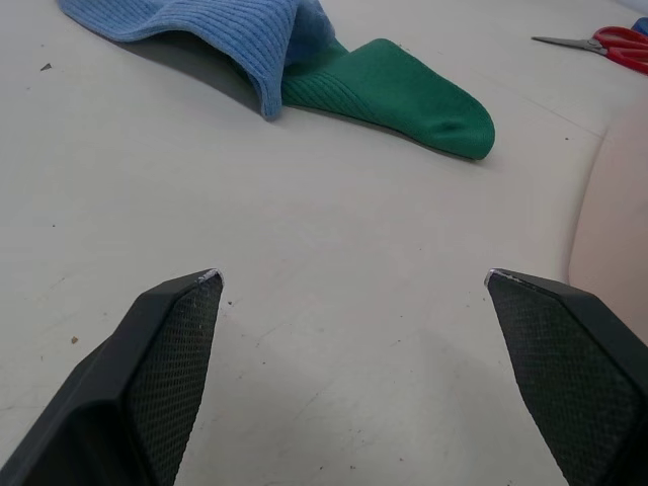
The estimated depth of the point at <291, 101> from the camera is 21.0 cm.
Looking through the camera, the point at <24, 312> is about 11.5 cm away.
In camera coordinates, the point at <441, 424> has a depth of 12.2 cm.
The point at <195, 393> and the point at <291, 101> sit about 16.7 cm from each other.
